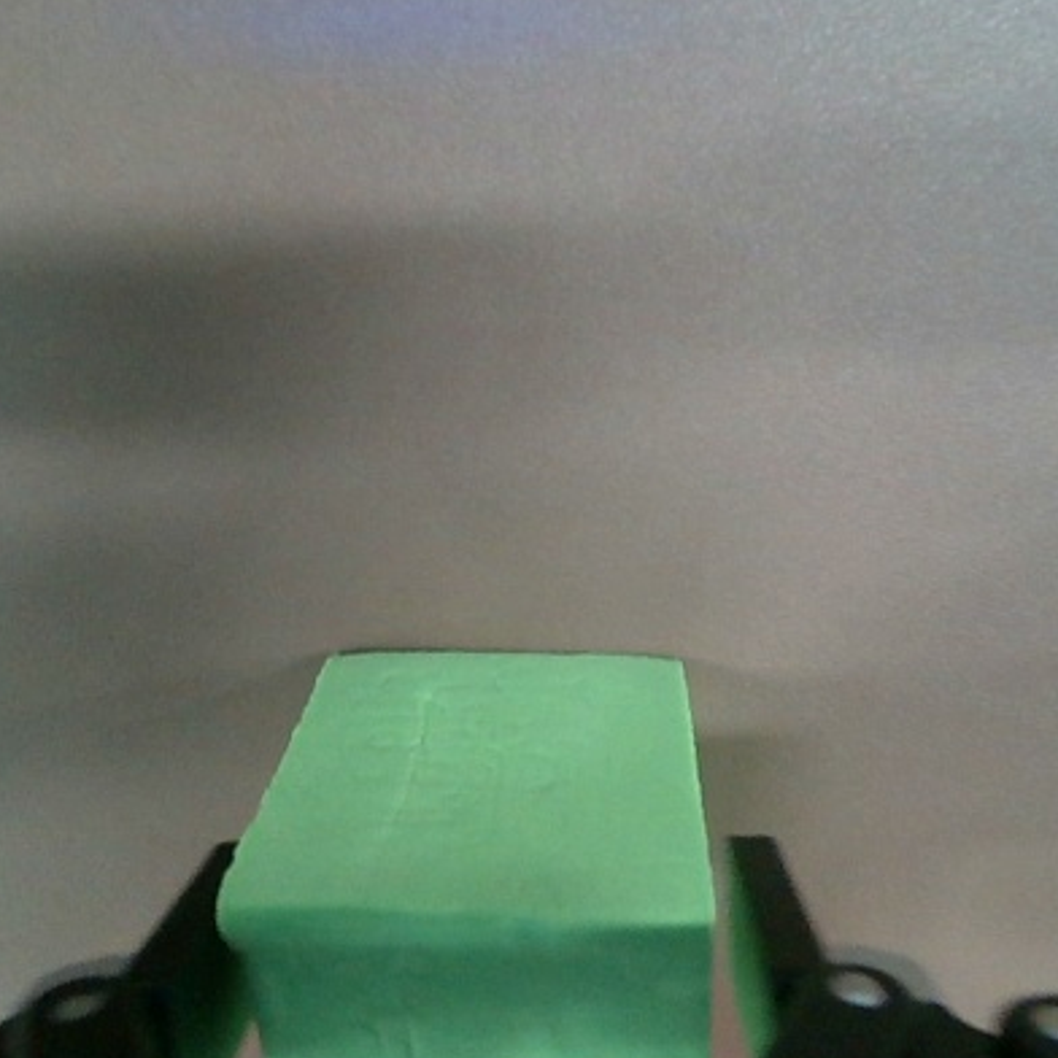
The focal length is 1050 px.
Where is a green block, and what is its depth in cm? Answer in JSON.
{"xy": [468, 892], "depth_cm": 12.2}
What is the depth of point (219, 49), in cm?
14.2
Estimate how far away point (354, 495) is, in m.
0.166
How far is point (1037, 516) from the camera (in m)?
0.161
